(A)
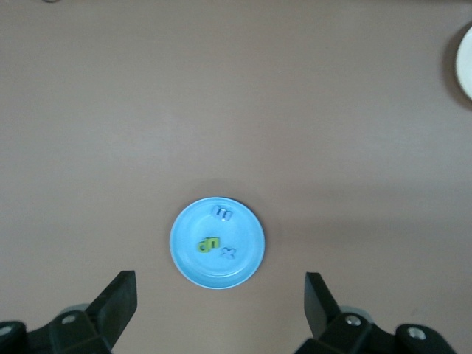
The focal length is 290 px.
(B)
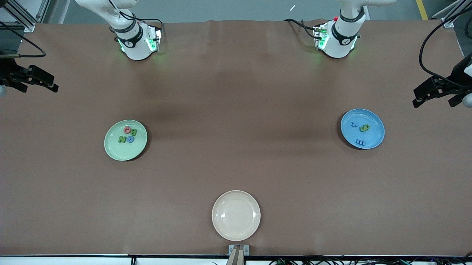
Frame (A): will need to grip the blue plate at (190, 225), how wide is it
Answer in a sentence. The real width of the blue plate at (190, 225) is roughly 0.202 m.
